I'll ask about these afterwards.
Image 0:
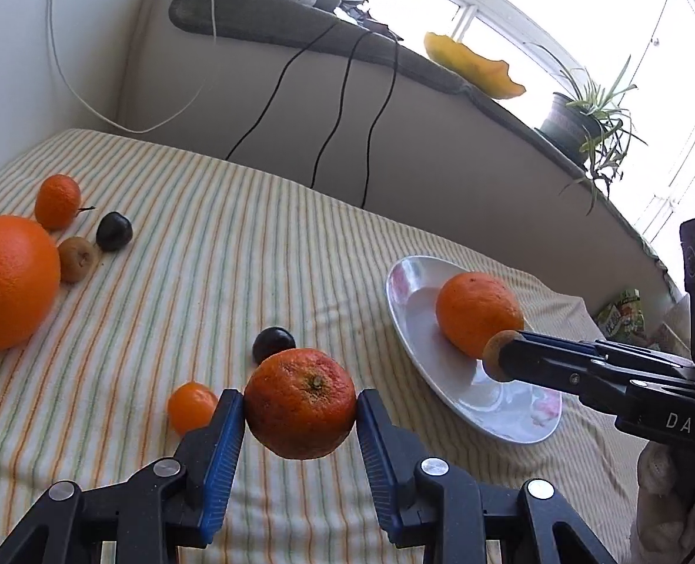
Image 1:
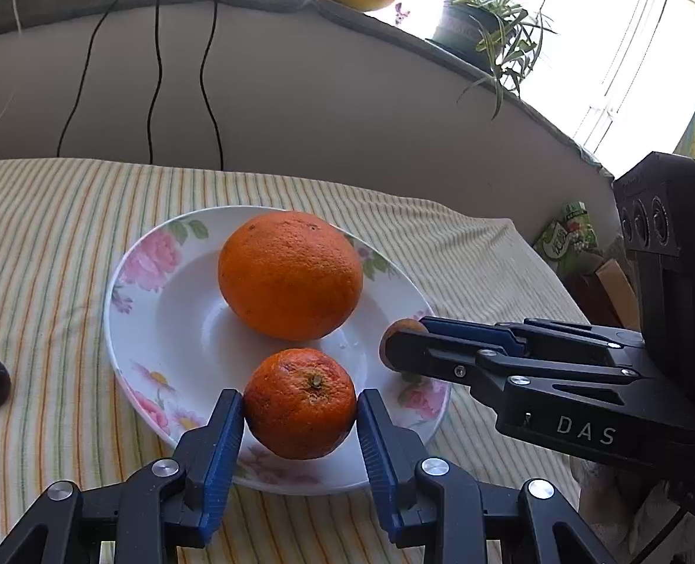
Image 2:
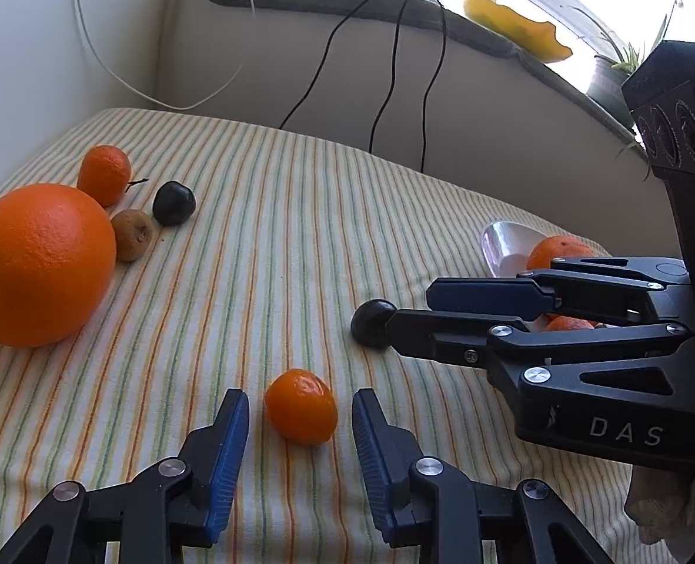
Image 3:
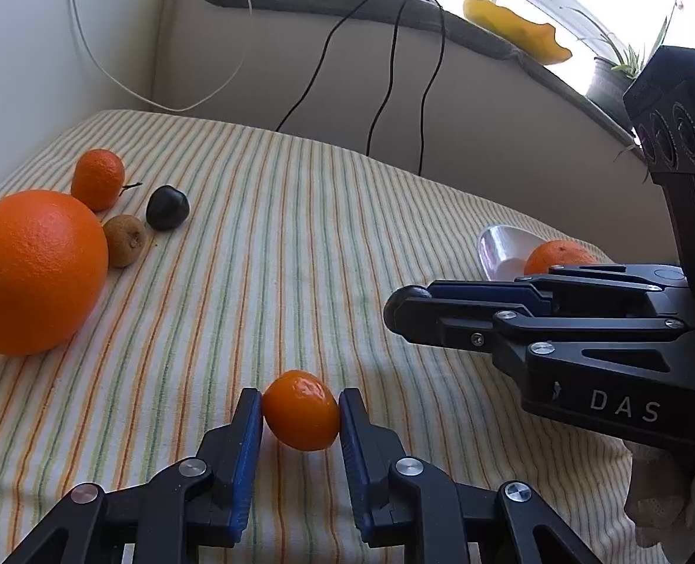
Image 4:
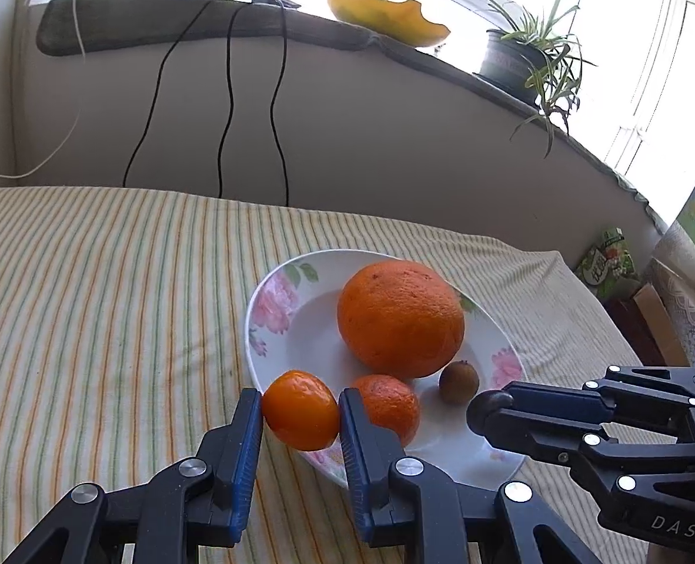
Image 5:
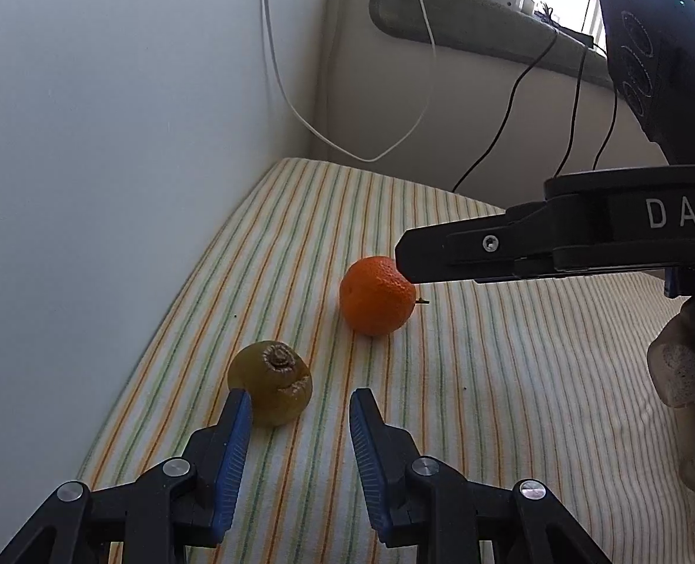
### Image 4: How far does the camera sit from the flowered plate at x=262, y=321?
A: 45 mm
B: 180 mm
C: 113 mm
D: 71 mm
B

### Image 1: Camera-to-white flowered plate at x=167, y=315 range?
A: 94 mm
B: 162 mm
B

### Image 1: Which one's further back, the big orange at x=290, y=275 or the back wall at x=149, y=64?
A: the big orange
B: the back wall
B

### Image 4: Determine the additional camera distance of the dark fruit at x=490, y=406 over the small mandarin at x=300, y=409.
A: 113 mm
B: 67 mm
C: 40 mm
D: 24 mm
C

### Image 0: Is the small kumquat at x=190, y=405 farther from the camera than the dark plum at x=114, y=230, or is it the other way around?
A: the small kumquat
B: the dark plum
B

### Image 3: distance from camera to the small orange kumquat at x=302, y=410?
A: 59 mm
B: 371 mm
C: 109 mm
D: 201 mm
C

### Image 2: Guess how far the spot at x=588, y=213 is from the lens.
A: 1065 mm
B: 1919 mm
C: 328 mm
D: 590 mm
D

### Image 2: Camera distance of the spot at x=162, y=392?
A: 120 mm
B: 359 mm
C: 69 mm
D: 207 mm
A

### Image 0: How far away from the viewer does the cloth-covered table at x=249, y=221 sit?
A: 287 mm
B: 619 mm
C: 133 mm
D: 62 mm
A

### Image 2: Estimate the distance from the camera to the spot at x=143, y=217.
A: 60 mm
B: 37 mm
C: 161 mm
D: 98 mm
C

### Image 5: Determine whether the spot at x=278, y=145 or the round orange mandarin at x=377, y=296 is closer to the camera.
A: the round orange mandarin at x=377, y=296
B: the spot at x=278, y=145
A

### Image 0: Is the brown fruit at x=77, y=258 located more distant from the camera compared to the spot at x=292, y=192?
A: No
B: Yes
A

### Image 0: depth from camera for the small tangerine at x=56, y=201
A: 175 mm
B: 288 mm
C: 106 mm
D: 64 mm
A

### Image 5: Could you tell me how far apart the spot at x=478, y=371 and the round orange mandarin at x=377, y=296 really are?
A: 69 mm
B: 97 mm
A

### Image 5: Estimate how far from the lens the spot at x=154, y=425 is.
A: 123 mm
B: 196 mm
A

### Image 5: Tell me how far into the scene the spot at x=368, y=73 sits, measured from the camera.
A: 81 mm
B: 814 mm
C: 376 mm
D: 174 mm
C

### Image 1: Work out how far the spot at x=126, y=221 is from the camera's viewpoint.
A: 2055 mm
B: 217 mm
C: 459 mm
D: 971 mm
B

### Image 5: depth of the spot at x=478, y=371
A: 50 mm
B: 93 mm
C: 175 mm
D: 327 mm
C

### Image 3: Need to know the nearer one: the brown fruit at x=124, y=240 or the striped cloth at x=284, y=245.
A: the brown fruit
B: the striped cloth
A

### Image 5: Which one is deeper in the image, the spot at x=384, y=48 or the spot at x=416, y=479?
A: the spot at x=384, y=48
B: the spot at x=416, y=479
A

